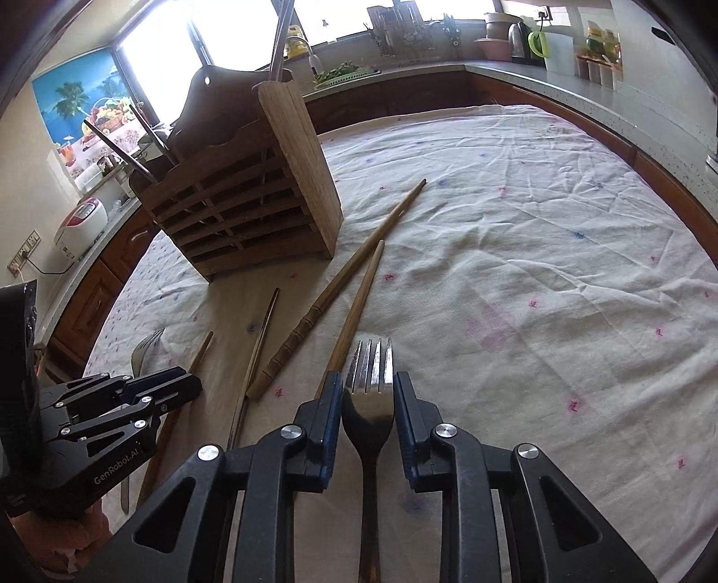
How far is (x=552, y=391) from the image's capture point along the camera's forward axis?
0.104m

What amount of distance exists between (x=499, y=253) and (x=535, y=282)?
0.033 metres

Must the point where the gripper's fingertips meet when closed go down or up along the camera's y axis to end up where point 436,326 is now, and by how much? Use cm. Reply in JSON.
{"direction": "up", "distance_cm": 2.6}

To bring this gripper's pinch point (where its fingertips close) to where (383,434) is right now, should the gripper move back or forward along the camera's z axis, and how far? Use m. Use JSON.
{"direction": "back", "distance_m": 0.027}

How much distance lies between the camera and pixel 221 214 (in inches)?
7.06

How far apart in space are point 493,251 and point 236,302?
0.645 ft

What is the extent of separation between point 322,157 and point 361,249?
8.5cm

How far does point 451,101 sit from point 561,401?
3.954ft

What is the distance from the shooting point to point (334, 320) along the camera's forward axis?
0.169 metres

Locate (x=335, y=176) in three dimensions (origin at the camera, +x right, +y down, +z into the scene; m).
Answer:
(-0.035, -0.156, 0.302)

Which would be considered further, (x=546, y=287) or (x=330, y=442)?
(x=546, y=287)

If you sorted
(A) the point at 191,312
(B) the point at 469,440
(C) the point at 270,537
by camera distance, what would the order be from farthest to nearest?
1. (A) the point at 191,312
2. (B) the point at 469,440
3. (C) the point at 270,537

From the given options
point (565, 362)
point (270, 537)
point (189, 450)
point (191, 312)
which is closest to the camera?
point (270, 537)

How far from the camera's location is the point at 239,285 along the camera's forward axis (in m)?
0.222

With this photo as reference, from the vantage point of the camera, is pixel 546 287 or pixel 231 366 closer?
pixel 546 287

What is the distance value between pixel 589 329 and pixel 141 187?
333mm

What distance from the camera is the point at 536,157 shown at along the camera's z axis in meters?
0.228

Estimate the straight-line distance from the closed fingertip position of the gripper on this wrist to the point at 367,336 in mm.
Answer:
33

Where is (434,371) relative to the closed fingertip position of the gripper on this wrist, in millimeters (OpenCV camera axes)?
(33, -5, 2)

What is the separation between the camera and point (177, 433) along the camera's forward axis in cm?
14.6

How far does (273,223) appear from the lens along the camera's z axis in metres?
0.185

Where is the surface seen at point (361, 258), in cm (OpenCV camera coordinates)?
(-0.2, -3.5, 19.3)

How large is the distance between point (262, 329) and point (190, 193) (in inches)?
4.63

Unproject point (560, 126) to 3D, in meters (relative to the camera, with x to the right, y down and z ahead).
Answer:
(0.289, -0.268, 0.263)

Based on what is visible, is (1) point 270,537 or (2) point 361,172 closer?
(1) point 270,537

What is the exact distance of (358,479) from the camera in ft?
0.354

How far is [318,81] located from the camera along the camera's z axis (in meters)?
0.970
